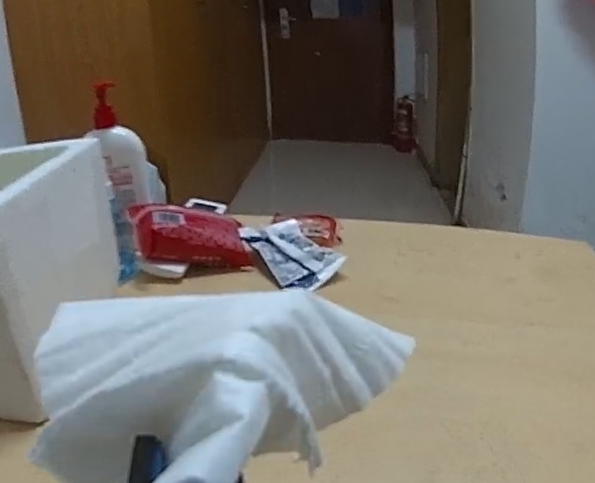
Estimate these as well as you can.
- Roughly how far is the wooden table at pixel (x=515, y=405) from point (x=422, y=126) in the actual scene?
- About 3.455 meters.
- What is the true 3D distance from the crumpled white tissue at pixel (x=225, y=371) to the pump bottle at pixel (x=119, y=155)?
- About 0.474 meters.
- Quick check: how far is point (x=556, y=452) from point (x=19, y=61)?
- About 2.008 meters.
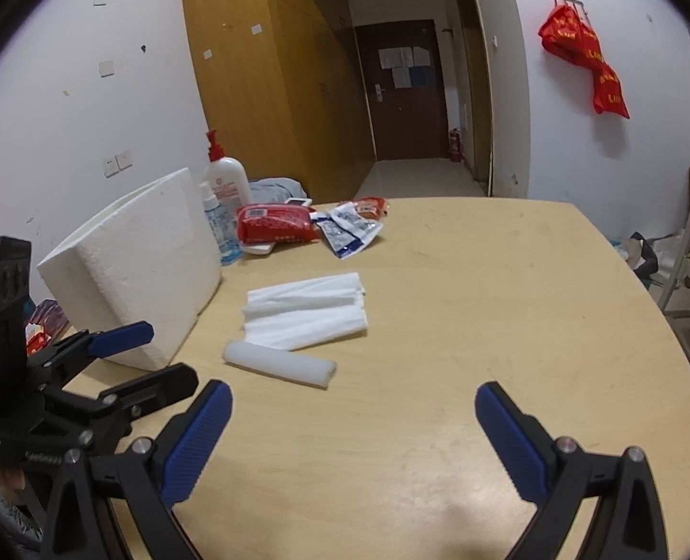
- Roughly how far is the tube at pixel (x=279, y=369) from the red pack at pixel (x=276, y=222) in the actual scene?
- About 0.231 meters.
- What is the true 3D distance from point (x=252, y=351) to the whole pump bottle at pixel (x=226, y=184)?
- About 0.306 meters.
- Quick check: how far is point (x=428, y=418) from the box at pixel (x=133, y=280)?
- About 0.275 meters.
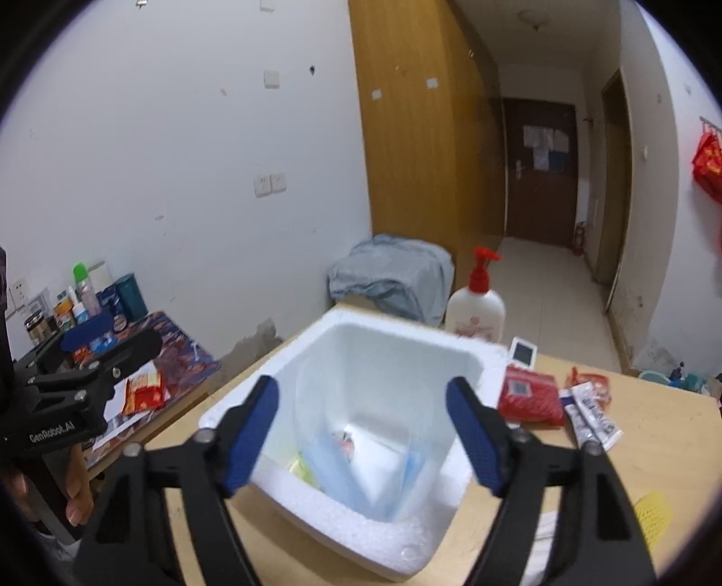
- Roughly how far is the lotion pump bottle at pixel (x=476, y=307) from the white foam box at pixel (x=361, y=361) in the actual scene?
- About 0.158 meters.
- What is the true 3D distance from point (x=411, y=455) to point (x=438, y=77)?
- About 1.645 meters.
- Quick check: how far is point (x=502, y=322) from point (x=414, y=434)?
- About 0.177 meters.
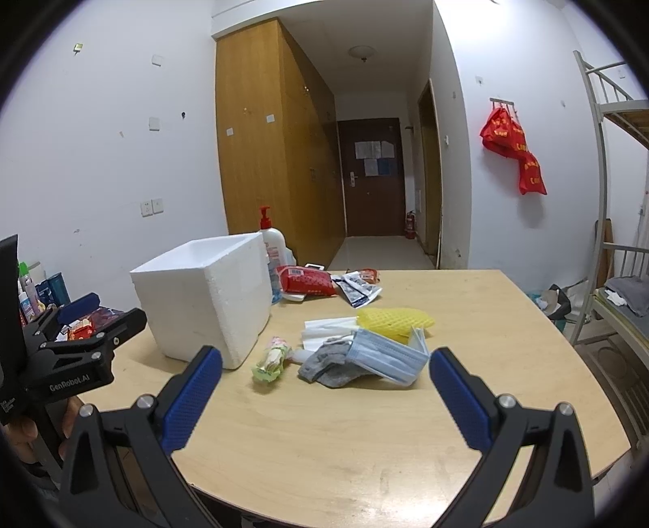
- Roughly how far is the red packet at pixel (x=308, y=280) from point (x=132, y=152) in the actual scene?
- About 1.288 meters.
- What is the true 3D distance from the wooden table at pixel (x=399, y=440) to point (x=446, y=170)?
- About 2.204 meters.
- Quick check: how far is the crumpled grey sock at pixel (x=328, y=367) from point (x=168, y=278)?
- About 0.240 meters.
